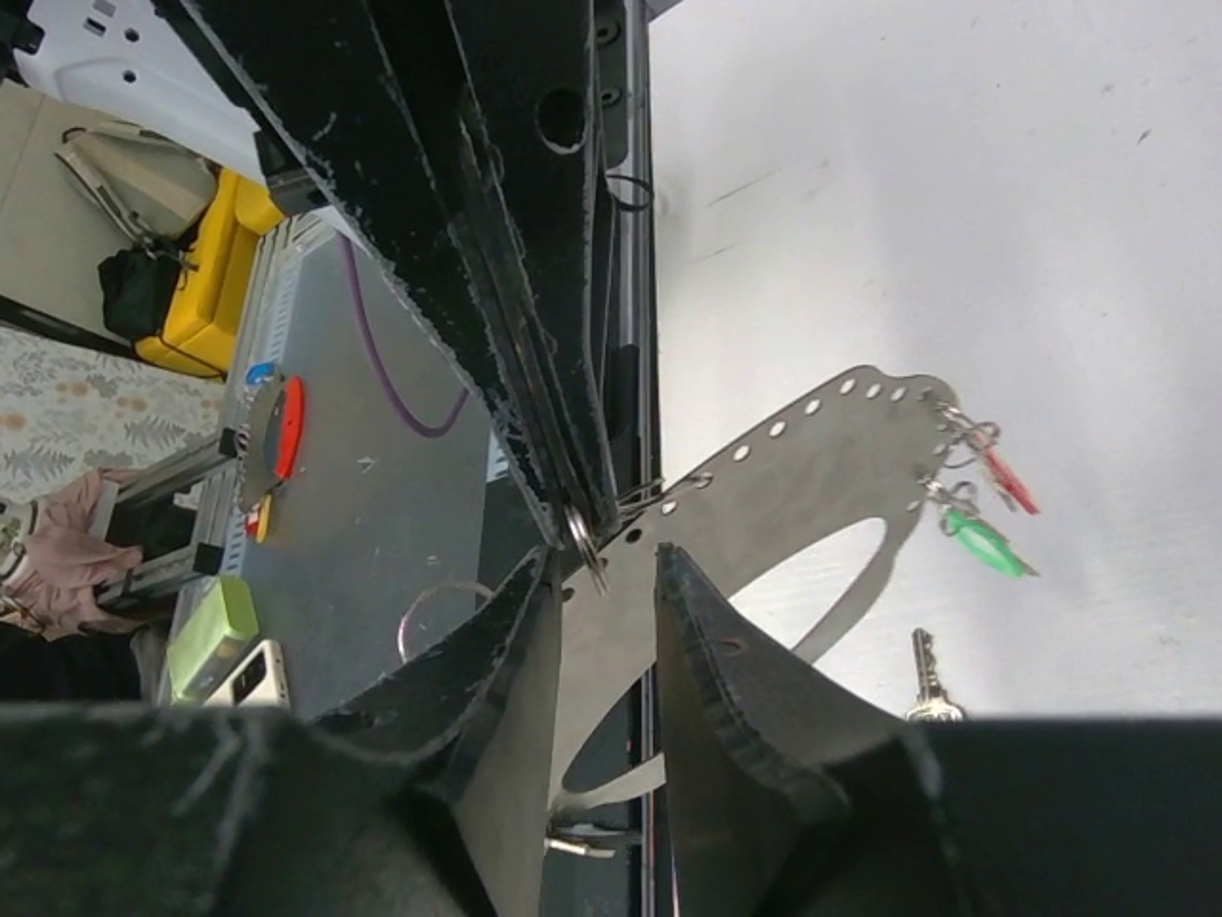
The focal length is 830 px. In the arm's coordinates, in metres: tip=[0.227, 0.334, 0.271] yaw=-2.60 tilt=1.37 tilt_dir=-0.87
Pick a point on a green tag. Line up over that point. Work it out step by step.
Green tag: pixel (980, 539)
Spot straight below the gripper: (1002, 719)
Gap right in the picture ≈ 0.005 m (as if seen from straight overhead; perspective puts the point's pixel left of the landing spot)
Gap up in the picture ≈ 0.076 m
Picture right, in the arm's axes = (cos(yaw), sin(yaw)) = (cos(-2.60), sin(-2.60)) = (-0.857, -0.516)
Picture up, in the arm's axes = (-sin(yaw), cos(yaw)) = (0.516, -0.857)
Move = gap right × picture right + gap up × picture up = 0.005 × (-0.857, -0.516) + 0.076 × (0.516, -0.857) = (0.035, -0.068) m
Goal = tip + move = (0.227, 0.334) + (0.035, -0.068) = (0.262, 0.266) m
Distance to move = √(0.035² + (-0.068)²) = 0.076 m
Lined up before moving (within 0.02 m)? 0.076 ≥ 0.02, so no
